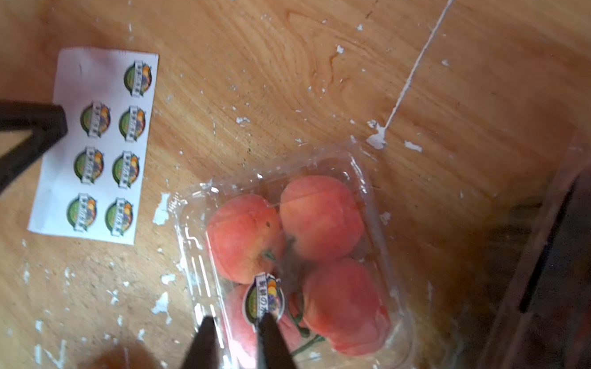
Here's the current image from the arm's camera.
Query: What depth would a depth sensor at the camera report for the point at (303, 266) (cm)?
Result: about 15 cm
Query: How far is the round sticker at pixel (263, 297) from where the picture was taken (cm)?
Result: about 14 cm
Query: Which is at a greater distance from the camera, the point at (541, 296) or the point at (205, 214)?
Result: the point at (205, 214)
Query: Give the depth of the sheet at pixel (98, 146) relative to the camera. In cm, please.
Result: about 18 cm
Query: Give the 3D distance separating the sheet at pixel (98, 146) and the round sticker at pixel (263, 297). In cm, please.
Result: about 14 cm
